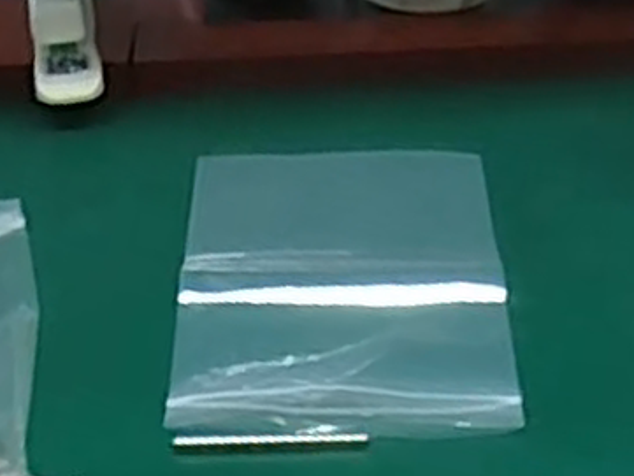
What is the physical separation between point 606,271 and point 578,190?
0.078 metres

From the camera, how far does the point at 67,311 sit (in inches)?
28.31

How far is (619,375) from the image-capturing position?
1.751 ft

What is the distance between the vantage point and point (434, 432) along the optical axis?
511 millimetres

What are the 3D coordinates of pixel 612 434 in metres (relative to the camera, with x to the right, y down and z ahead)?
(0.120, 0.080, 0.510)

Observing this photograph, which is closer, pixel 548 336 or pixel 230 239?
pixel 548 336

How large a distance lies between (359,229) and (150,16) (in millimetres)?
209

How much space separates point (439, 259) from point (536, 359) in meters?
0.081

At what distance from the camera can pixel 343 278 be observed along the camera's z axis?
589 millimetres

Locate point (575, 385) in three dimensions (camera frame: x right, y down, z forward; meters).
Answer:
(0.109, 0.062, 0.529)

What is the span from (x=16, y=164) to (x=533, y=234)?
11.70 inches

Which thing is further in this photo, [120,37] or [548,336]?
[120,37]

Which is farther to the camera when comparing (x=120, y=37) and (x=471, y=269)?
(x=120, y=37)

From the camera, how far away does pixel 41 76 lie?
660 mm

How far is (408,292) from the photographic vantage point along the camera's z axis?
580 mm

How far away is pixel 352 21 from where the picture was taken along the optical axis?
750 millimetres

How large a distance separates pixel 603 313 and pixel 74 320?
0.312 meters

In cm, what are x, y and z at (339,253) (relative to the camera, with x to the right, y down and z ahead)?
(1.1, 0.8, 60.2)

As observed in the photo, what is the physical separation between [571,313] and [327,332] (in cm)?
11.0

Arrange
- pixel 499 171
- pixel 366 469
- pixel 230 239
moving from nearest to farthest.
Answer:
pixel 366 469 → pixel 230 239 → pixel 499 171

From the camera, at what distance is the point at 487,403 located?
20.30 inches

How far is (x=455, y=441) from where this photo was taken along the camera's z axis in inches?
19.95

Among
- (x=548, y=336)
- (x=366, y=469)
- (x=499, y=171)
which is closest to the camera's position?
(x=366, y=469)
